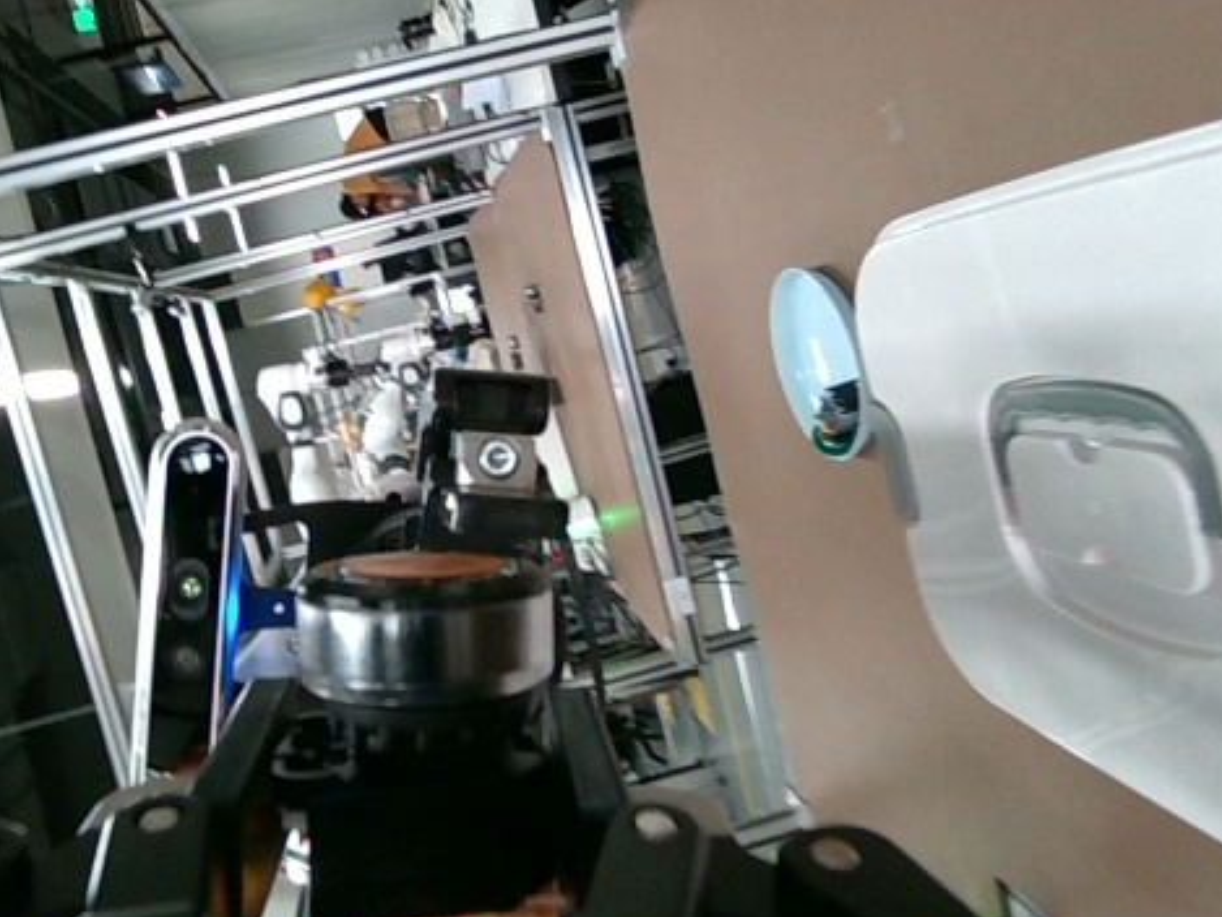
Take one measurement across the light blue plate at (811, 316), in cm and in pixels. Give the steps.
True size ≈ 18.4 cm
Edge pixels: (801, 269), (837, 459)
Size in the image = sqrt((837 - 801)^2 + (459 - 269)^2) = 193 px
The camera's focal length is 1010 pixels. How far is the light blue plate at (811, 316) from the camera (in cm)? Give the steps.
Distance from the camera = focal length * true size / size in the image = 1010 * 18.4 / 193 = 96.3 cm
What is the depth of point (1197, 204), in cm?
28.0
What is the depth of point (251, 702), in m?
0.15
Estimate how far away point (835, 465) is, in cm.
101.2
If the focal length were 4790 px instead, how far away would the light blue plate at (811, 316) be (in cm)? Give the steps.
Distance from the camera = focal length * true size / size in the image = 4790 * 18.4 / 193 = 456.7 cm
